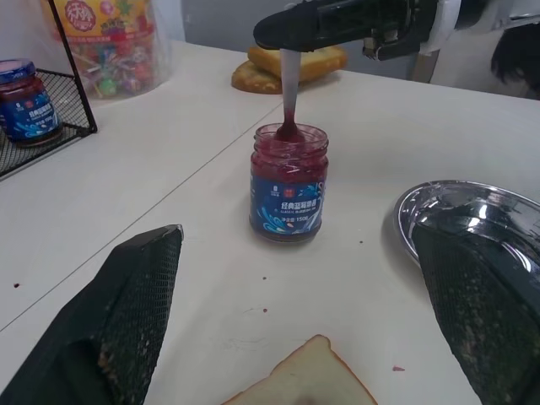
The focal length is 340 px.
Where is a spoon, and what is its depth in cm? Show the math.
Location: (287, 93)
Endpoints: (288, 50), (288, 141)
Size in the image = 141 - 50 = 91 px
Physical size ≈ 5.8 cm
Depth = focal length * physical size / size in the image = 340 * 5.8 / 91 = 21.7 cm
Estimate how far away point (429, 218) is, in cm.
27.1
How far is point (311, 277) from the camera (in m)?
0.238
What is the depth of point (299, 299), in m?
0.224
